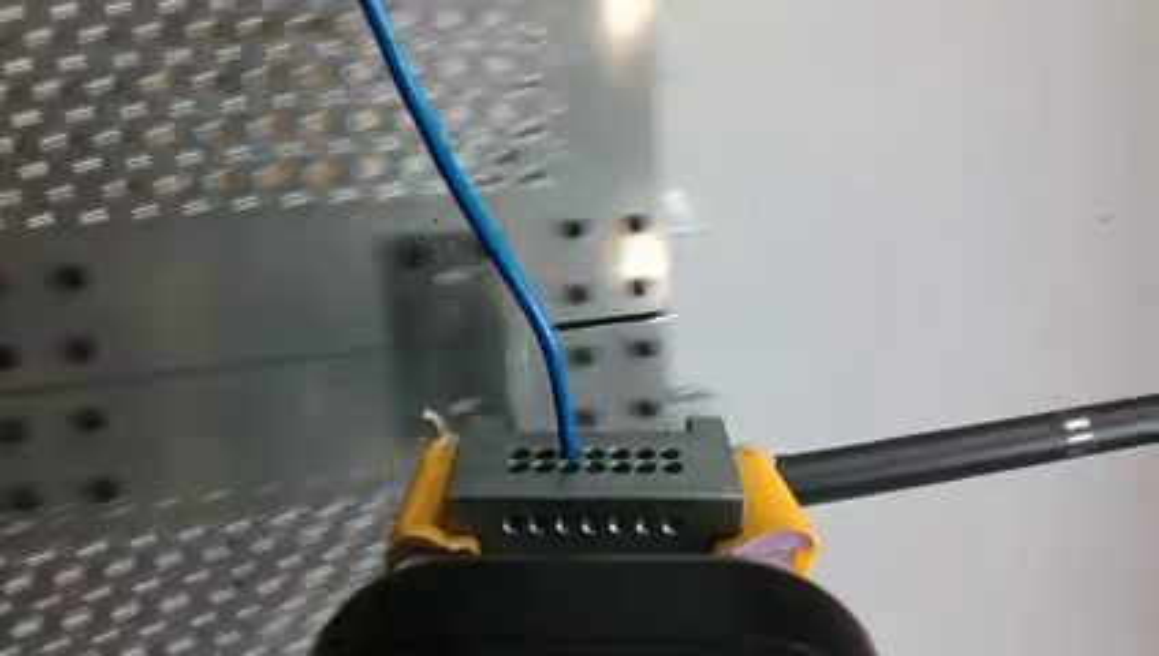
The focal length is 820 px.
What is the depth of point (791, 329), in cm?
44.2
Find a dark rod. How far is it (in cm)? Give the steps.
Location: (955, 444)
Opposite edges: (967, 427), (974, 473)
Size in pixels = sqrt((974 - 967)**2 + (473 - 427)**2) = 47 px
Real size ~ 2.6 cm
Distance = focal length * real size / size in pixels = 820 * 2.6 / 47 = 45.4 cm
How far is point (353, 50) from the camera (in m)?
0.354
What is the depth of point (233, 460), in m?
0.366
